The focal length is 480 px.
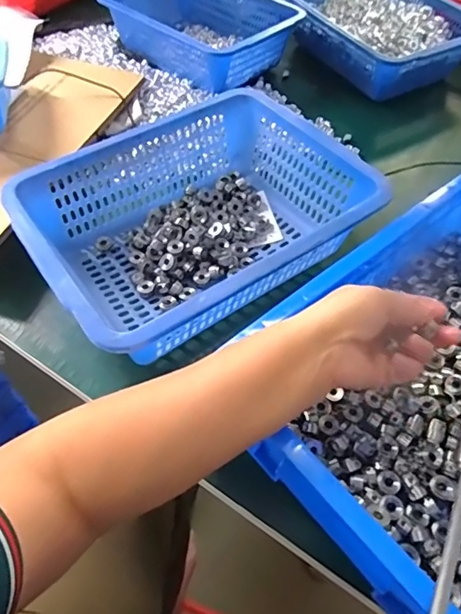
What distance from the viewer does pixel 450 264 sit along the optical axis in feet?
1.85

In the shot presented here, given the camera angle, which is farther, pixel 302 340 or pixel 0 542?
pixel 302 340

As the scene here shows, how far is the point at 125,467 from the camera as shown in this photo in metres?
0.33

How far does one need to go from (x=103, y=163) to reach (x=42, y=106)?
203 mm

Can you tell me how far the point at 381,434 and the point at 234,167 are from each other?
1.356 feet

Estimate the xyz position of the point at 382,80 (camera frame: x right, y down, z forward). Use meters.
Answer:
(0.246, -0.368, 0.774)

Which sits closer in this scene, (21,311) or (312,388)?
(312,388)

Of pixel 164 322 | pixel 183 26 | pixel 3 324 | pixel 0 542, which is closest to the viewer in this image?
pixel 0 542

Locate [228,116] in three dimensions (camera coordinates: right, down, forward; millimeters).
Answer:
(-3, -255, 634)

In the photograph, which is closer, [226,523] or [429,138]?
[429,138]

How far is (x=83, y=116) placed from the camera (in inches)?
26.36

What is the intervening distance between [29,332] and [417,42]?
29.53 inches

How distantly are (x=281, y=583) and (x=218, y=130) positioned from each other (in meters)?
0.78

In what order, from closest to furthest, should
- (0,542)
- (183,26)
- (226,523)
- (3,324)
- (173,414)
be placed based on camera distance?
1. (0,542)
2. (173,414)
3. (3,324)
4. (183,26)
5. (226,523)

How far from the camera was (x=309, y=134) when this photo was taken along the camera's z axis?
588mm

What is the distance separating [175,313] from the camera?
421mm

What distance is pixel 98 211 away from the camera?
1.967 ft

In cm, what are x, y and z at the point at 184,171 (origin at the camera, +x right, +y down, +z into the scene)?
(-6.2, -18.3, 64.1)

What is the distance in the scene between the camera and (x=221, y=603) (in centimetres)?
96.1

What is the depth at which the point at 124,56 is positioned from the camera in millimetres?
847

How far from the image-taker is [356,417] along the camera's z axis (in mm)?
480

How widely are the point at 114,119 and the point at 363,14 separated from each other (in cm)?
49.6

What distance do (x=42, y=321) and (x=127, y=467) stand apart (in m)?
0.29
